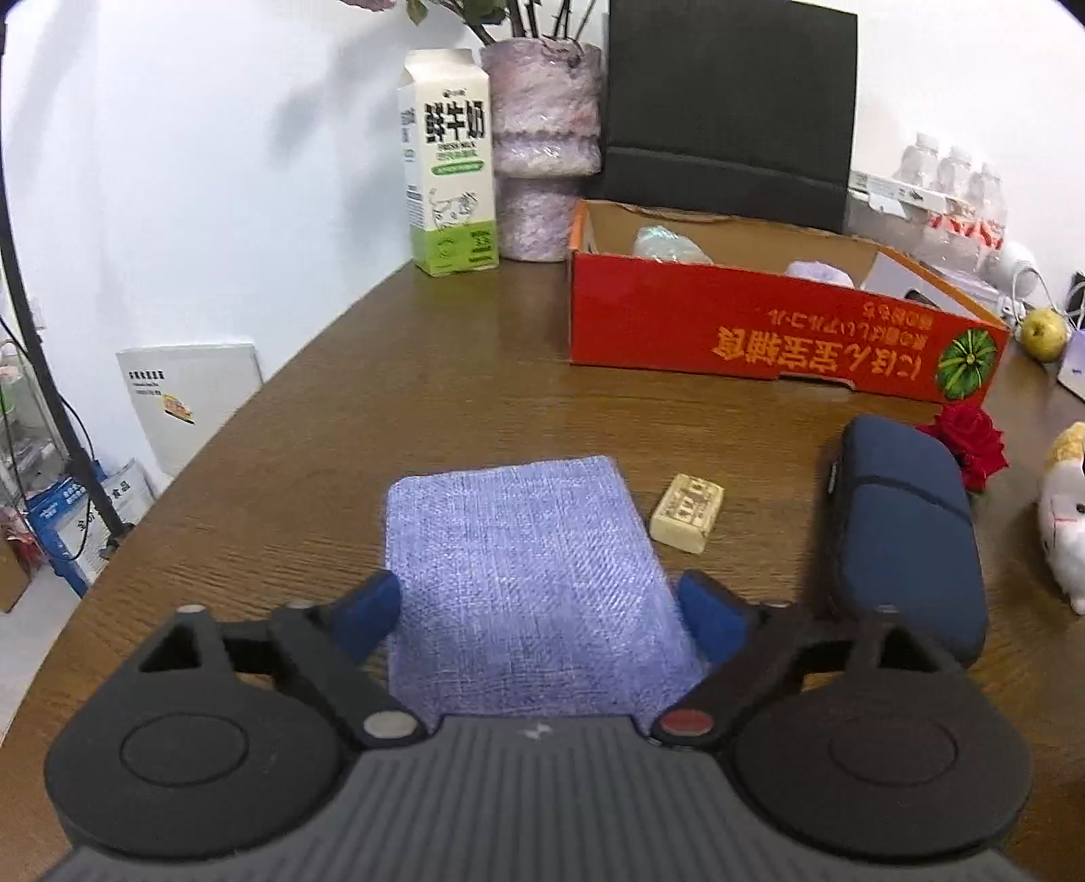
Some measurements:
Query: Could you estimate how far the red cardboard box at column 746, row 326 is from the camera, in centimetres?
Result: 27cm
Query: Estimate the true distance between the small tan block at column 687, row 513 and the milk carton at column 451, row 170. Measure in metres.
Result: 0.39m
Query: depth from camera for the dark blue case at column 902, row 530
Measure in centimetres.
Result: 15cm
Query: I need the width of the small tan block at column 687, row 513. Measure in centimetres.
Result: 2cm
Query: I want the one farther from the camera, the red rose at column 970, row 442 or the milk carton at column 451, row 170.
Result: The milk carton
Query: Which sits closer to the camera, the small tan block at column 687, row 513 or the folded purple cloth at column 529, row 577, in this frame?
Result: The folded purple cloth
